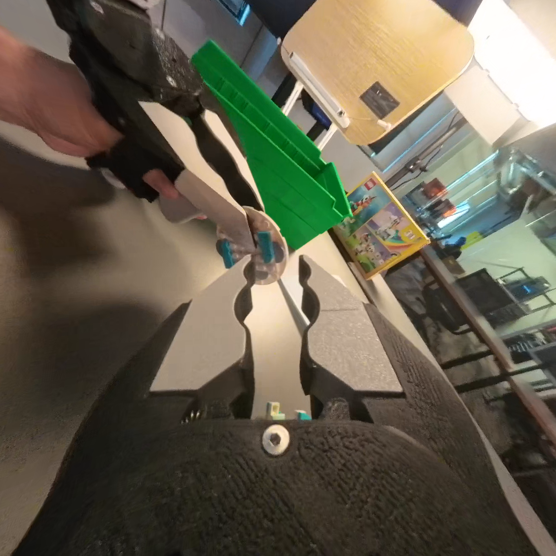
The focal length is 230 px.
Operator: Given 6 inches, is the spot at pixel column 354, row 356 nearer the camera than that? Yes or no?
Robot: Yes
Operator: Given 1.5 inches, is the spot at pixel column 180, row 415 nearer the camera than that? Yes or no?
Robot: No
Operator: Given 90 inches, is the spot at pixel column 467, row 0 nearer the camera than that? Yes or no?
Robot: Yes
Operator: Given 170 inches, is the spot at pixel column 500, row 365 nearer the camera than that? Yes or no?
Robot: Yes
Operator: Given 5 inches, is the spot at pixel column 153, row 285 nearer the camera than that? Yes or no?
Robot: No
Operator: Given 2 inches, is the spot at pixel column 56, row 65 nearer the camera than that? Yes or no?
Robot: No
